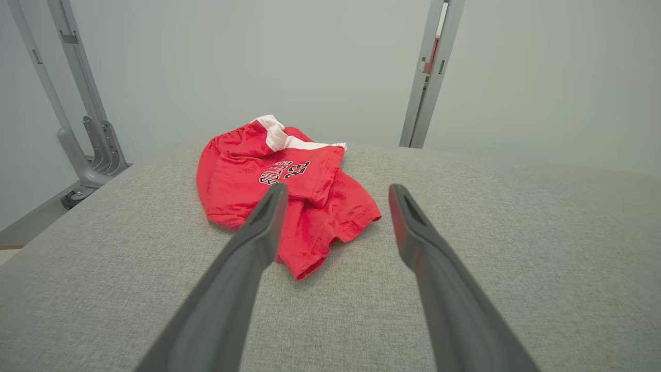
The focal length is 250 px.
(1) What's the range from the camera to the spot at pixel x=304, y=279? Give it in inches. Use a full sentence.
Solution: The spot at pixel x=304, y=279 sits 9 in from the camera.
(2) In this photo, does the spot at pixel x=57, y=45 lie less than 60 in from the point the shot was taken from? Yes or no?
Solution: yes
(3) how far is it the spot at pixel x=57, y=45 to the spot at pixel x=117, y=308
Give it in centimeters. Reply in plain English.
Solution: Straight-line distance, the spot at pixel x=57, y=45 to the spot at pixel x=117, y=308: 93 cm.
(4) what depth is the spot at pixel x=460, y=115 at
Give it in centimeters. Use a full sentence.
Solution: The distance from the camera to the spot at pixel x=460, y=115 is 74 cm.
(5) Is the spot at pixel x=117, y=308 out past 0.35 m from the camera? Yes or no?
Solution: no
